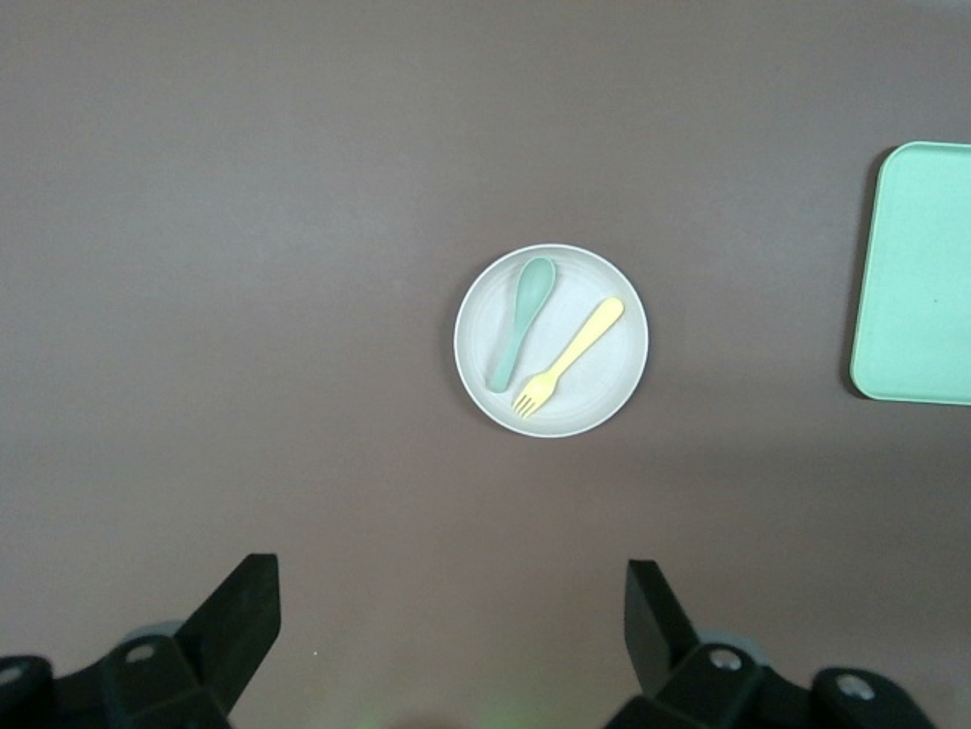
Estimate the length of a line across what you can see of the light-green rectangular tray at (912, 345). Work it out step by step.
Real size ≈ 26.8 cm
Edge pixels: (911, 143), (911, 400)
Size in pixels = 400 - 143 = 257 px
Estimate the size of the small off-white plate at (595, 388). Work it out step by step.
Real size ≈ 20.1 cm
Edge pixels: (454, 340), (648, 340)
Size in pixels = 648 - 454 = 194 px
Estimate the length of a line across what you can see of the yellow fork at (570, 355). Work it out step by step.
Real size ≈ 15.7 cm
Edge pixels: (518, 412), (620, 301)
Size in pixels = sqrt((620 - 518)^2 + (412 - 301)^2) = 151 px
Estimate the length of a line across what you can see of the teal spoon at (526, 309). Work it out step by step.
Real size ≈ 14.6 cm
Edge pixels: (499, 393), (543, 259)
Size in pixels = sqrt((543 - 499)^2 + (393 - 259)^2) = 141 px
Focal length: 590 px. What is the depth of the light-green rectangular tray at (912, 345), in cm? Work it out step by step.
Depth = focal length * real size / size in pixels = 590 * 26.8 / 257 = 61.5 cm
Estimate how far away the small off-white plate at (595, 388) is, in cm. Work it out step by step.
Depth = focal length * real size / size in pixels = 590 * 20.1 / 194 = 61.1 cm
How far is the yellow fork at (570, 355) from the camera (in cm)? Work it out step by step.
Depth = focal length * real size / size in pixels = 590 * 15.7 / 151 = 61.3 cm
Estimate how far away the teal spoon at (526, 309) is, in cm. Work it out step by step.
Depth = focal length * real size / size in pixels = 590 * 14.6 / 141 = 61.1 cm
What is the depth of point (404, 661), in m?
0.673
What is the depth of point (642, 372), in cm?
63.5
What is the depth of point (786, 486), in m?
0.649
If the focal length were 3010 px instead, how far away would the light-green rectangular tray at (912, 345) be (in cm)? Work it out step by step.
Depth = focal length * real size / size in pixels = 3010 * 26.8 / 257 = 313.9 cm
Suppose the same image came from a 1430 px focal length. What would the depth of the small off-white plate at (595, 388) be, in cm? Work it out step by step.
Depth = focal length * real size / size in pixels = 1430 * 20.1 / 194 = 148.2 cm
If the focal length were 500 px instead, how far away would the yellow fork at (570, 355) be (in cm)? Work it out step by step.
Depth = focal length * real size / size in pixels = 500 * 15.7 / 151 = 52.0 cm
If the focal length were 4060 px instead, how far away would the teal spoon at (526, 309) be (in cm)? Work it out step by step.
Depth = focal length * real size / size in pixels = 4060 * 14.6 / 141 = 420.4 cm
